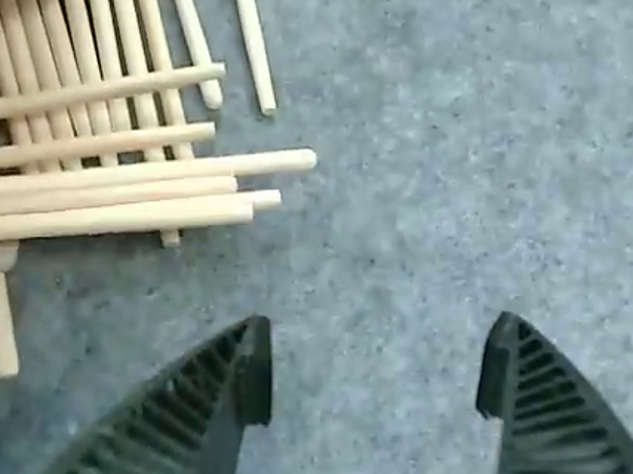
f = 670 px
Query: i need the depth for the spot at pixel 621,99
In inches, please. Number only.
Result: 8.5
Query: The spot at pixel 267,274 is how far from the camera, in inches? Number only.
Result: 7.1
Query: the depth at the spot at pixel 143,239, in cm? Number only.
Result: 18.1
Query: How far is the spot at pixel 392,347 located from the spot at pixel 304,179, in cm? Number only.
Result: 5.3
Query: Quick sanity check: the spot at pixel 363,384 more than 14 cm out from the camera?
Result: yes
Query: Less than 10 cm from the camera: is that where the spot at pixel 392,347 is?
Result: no
